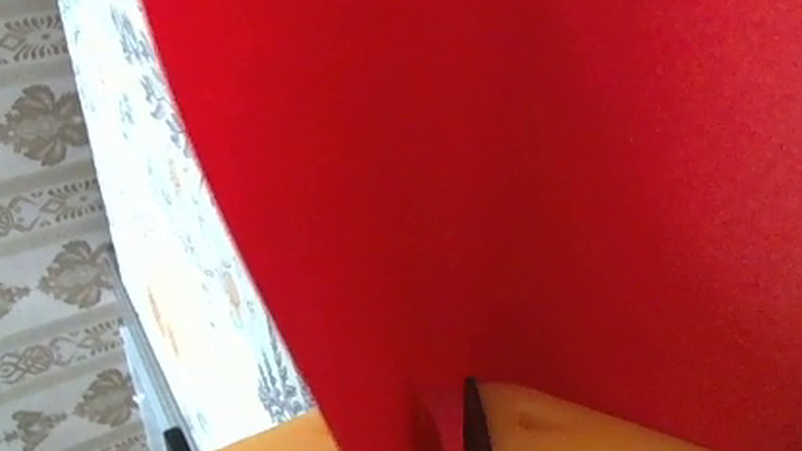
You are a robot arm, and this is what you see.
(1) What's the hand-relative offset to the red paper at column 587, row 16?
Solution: Right: 1.2 centimeters, then up: 5.2 centimeters, then back: 0.3 centimeters.
